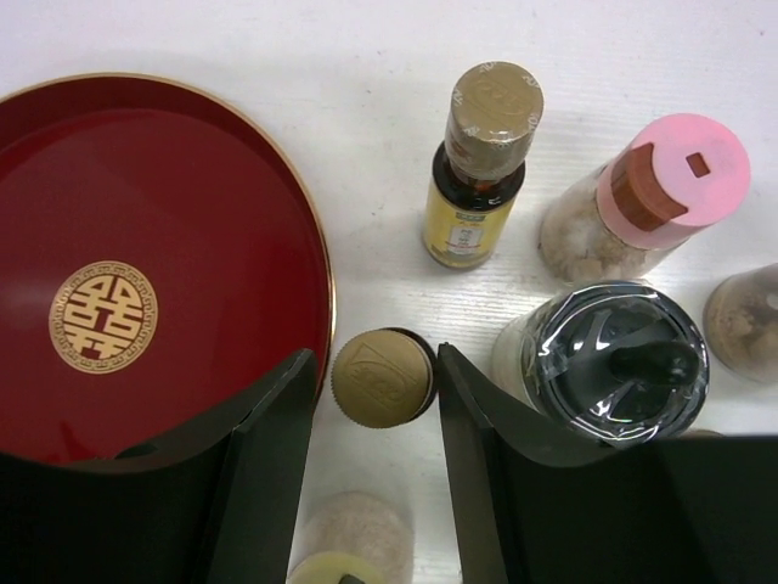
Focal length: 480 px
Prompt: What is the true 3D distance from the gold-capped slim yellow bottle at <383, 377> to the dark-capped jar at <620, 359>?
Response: About 82 millimeters.

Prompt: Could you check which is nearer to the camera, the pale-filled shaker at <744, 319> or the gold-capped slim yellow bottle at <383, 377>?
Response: The gold-capped slim yellow bottle.

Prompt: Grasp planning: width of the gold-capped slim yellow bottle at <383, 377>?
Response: About 29 millimeters.

